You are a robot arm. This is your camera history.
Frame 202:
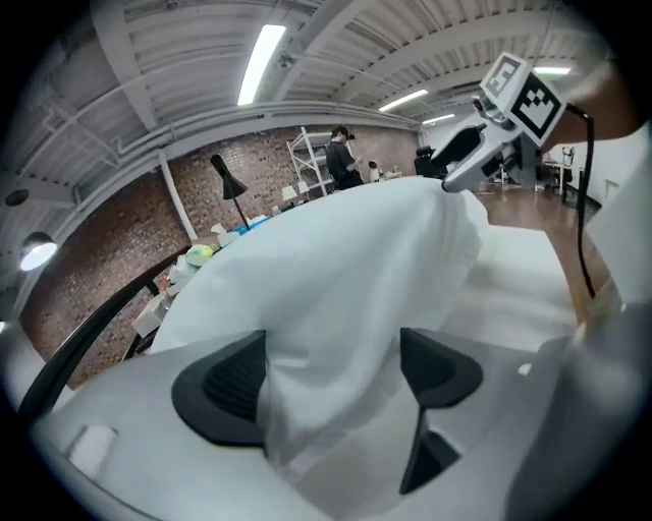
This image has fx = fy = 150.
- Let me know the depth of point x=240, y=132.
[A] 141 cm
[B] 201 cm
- [B]
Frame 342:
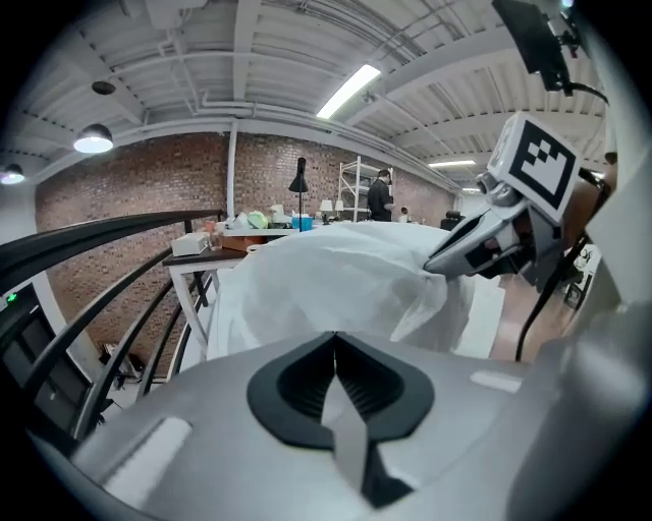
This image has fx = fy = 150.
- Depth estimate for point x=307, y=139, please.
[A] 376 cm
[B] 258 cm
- [B]
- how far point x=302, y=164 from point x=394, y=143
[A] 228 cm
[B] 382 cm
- [B]
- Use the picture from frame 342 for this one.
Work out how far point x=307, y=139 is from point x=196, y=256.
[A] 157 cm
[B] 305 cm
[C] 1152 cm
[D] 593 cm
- [B]
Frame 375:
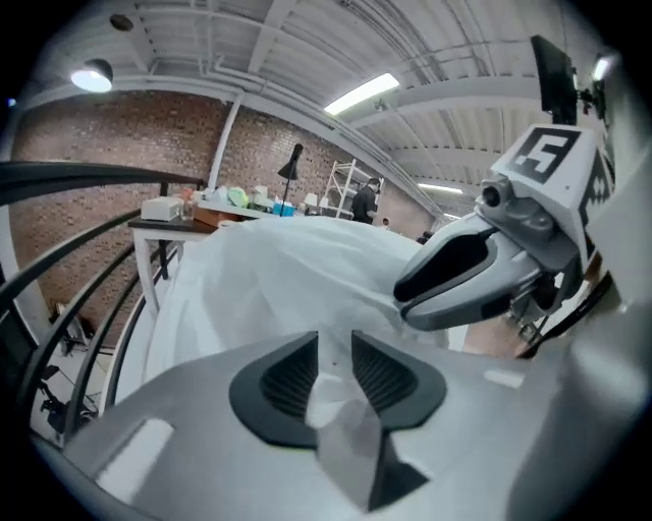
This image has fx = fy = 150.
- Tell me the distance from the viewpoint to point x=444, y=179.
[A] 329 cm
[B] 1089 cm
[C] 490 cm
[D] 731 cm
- [A]
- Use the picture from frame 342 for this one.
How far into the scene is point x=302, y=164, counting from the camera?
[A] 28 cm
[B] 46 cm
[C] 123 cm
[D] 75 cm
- [D]
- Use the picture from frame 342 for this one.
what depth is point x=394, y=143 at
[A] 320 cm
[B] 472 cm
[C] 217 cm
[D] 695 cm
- [A]
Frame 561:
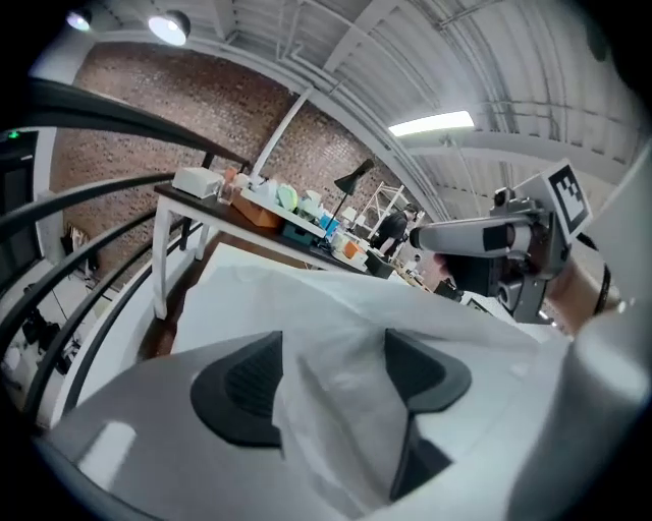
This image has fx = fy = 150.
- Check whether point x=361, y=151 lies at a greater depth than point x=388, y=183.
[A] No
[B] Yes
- [A]
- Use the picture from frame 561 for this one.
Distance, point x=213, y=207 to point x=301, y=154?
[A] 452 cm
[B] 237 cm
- [B]
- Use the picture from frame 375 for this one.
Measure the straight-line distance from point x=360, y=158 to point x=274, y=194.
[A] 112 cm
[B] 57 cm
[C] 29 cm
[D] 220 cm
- [D]
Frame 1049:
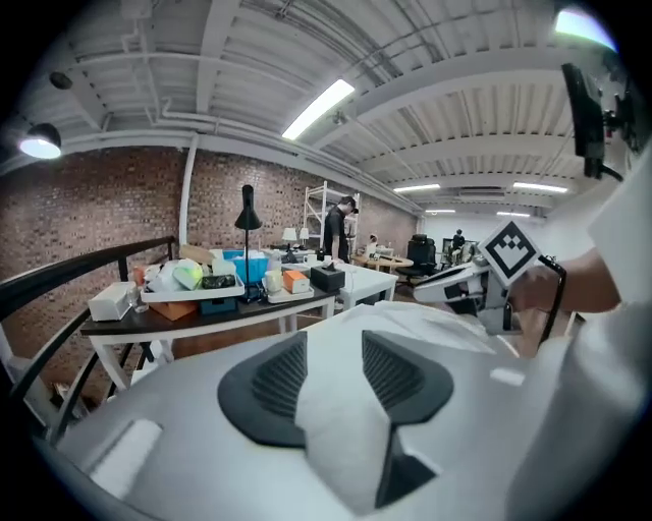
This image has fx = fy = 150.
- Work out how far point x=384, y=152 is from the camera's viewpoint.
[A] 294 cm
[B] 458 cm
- [A]
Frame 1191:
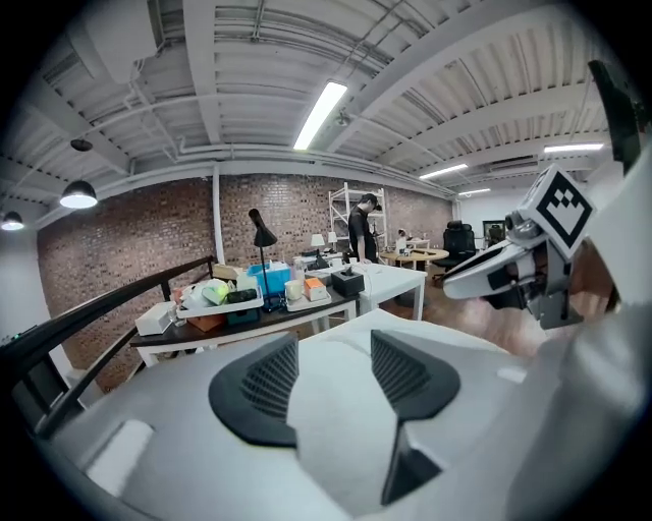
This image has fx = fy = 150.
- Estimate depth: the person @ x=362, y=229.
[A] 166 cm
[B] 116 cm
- [A]
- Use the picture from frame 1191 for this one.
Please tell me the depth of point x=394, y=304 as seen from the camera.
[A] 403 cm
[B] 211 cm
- [B]
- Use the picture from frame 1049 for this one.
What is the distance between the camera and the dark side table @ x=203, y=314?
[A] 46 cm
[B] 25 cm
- [A]
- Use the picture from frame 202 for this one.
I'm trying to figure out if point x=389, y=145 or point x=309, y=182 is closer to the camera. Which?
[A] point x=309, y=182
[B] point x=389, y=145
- [A]
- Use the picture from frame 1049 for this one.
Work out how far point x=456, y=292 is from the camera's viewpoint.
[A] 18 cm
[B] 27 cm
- [A]
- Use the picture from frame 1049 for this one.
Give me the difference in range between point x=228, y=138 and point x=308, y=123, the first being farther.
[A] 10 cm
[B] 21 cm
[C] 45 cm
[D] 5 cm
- [C]
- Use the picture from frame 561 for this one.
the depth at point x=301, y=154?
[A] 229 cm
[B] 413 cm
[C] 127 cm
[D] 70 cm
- [A]
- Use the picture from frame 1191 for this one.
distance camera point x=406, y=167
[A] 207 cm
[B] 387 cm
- [B]
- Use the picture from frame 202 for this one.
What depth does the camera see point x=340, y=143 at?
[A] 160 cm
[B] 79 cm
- [A]
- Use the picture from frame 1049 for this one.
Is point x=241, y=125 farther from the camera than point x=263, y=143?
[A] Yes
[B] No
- [B]
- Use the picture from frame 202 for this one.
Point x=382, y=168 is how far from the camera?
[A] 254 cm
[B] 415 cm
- [B]
